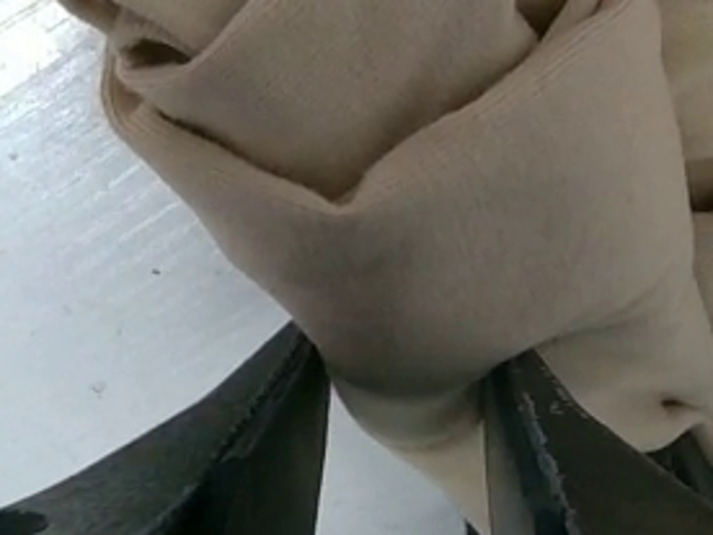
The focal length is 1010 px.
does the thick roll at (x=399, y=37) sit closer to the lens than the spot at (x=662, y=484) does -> No.
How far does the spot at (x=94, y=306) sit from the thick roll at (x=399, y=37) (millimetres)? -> 83 millimeters.
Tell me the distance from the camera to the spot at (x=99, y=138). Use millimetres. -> 153 millimeters.
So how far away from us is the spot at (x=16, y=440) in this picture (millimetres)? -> 196 millimeters.
